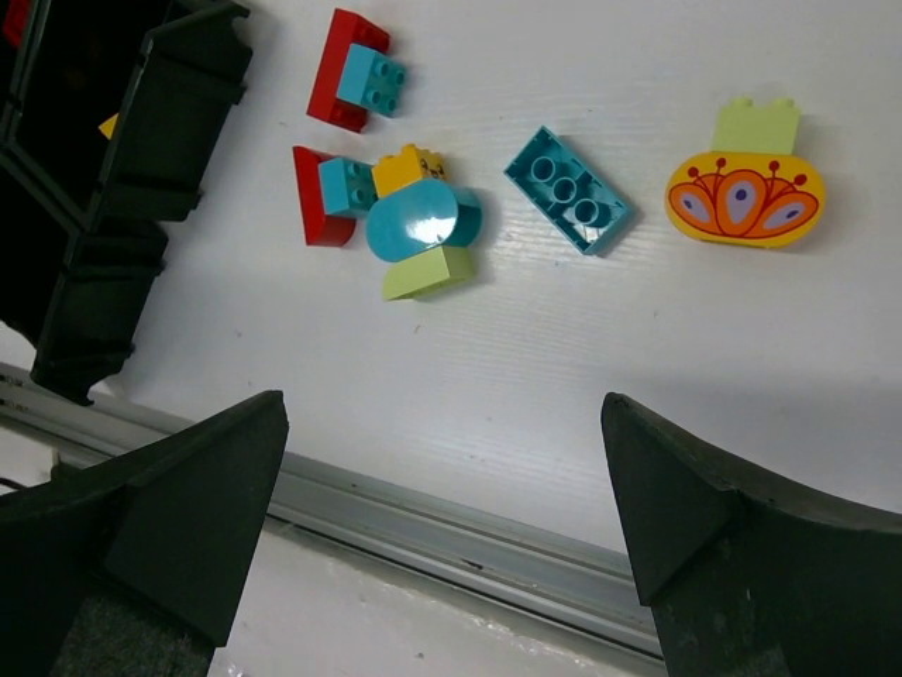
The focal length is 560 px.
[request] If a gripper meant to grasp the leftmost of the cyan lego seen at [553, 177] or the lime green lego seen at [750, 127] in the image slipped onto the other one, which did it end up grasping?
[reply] the lime green lego
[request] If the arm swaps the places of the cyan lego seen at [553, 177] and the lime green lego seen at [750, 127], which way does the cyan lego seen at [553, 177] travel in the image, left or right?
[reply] right
